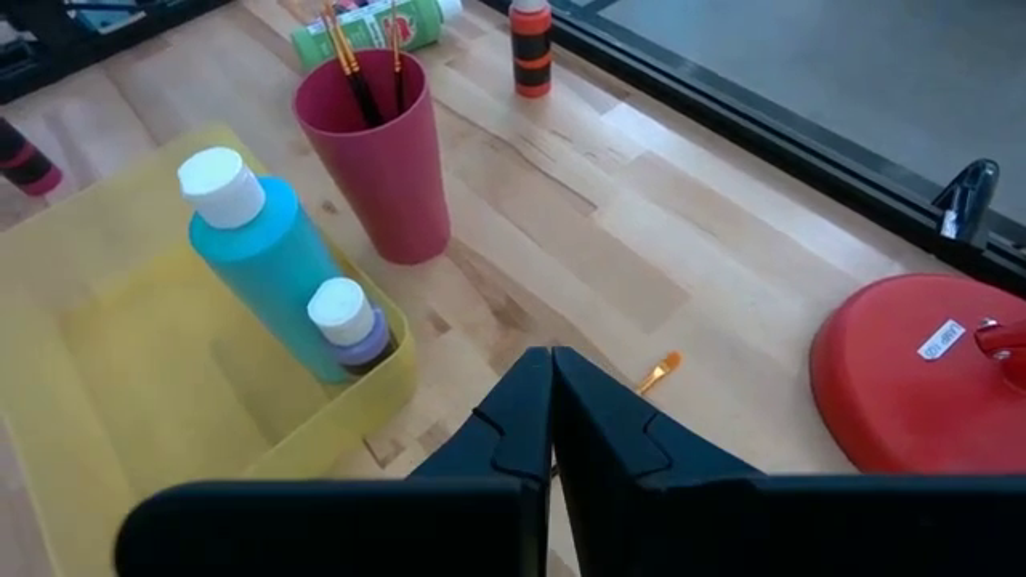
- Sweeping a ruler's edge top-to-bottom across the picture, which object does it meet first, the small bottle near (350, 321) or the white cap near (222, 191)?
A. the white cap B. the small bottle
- A
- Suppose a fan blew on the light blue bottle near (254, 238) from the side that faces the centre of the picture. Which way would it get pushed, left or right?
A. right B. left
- B
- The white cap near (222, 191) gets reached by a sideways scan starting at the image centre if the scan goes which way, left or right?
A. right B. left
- B
